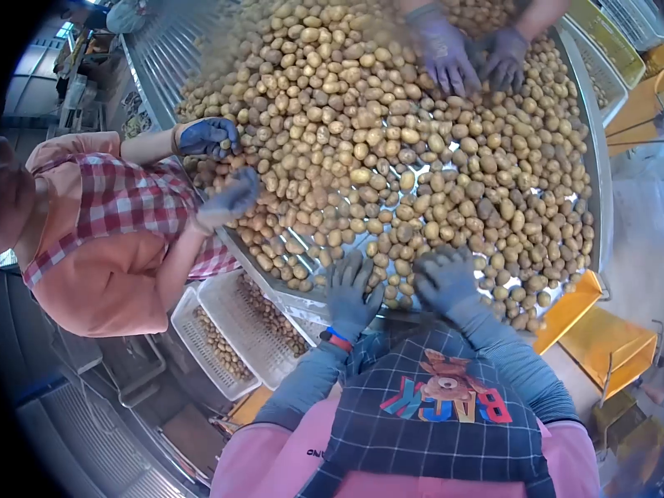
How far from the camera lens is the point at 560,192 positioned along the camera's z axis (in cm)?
35.8

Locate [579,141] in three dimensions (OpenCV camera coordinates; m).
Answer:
(0.526, -0.234, 0.317)

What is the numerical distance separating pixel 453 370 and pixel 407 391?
73 mm

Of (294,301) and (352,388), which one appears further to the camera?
(294,301)

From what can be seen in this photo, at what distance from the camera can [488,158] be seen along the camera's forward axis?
397 millimetres

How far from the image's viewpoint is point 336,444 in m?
0.192

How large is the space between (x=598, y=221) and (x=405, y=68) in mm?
552

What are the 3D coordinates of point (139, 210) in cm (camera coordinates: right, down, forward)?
(-35.4, -6.4, 36.2)

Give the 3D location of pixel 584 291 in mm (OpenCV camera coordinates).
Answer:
(797, 151, 507)

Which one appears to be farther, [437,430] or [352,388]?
[352,388]

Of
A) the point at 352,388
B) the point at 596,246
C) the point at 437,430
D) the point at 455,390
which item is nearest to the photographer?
the point at 437,430

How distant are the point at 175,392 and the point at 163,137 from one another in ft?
8.398

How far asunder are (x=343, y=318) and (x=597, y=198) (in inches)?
24.77

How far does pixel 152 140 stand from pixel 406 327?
0.645m

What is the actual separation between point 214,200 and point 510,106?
0.614 metres

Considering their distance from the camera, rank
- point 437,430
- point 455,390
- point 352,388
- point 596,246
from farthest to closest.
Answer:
point 596,246, point 352,388, point 455,390, point 437,430

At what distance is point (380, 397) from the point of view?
0.242 m

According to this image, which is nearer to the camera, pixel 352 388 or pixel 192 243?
pixel 352 388

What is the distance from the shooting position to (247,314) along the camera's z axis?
118.8 cm

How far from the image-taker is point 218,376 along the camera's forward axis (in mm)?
1128

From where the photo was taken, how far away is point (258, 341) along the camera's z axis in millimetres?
1111

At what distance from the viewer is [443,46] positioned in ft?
0.972

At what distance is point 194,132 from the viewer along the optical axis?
409mm
